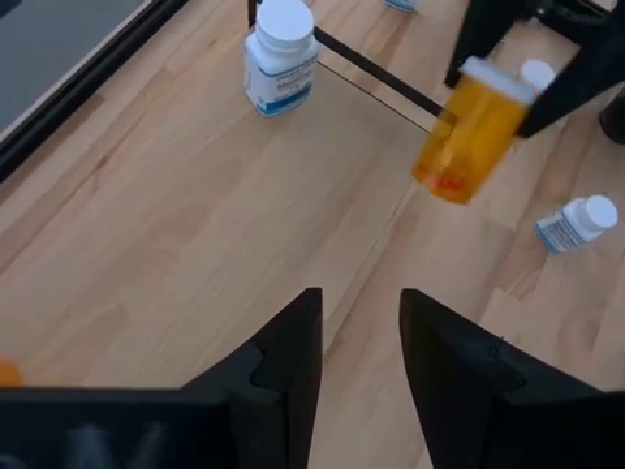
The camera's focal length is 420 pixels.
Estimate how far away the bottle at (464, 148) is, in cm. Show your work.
True size ≈ 6.8 cm
Opposite edges: (441, 198), (501, 74)
Apparent size = √((501 − 441)² + (198 − 74)²) = 138 px
Distance from the camera = focal length × true size / apparent size = 420 × 6.8 / 138 = 20.7 cm
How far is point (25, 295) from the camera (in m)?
0.28
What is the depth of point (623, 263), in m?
0.55
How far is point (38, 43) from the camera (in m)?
1.39
